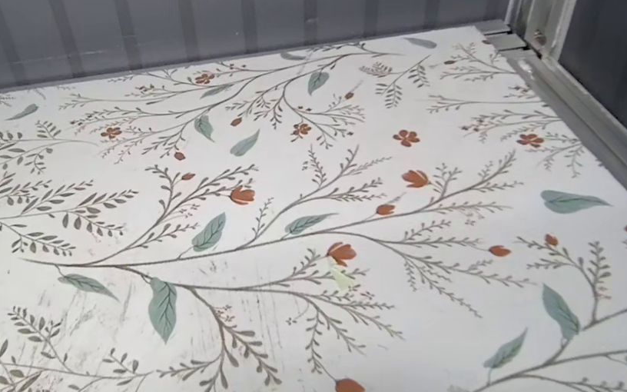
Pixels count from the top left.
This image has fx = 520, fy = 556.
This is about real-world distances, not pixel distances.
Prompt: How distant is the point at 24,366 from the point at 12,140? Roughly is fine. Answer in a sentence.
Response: In the real scene, the point at 12,140 and the point at 24,366 are separated by 202 mm, point to point.

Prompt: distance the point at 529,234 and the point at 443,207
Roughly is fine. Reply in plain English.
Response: Straight-line distance, the point at 529,234 to the point at 443,207: 45 mm.

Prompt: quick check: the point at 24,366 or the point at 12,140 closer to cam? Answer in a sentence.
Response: Measured from the camera, the closer of the point at 24,366 and the point at 12,140 is the point at 24,366.

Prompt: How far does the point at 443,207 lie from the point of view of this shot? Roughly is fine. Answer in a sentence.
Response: The estimated depth of the point at 443,207 from the camera is 310 mm.

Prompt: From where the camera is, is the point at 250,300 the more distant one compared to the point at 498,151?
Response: Nope

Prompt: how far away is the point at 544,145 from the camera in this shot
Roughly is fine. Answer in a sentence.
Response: The point at 544,145 is at a depth of 348 mm.

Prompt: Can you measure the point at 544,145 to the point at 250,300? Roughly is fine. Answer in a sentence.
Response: The segment joining the point at 544,145 and the point at 250,300 has a length of 209 mm.

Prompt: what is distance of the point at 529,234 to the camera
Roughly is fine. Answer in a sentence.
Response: The point at 529,234 has a depth from the camera of 295 mm.

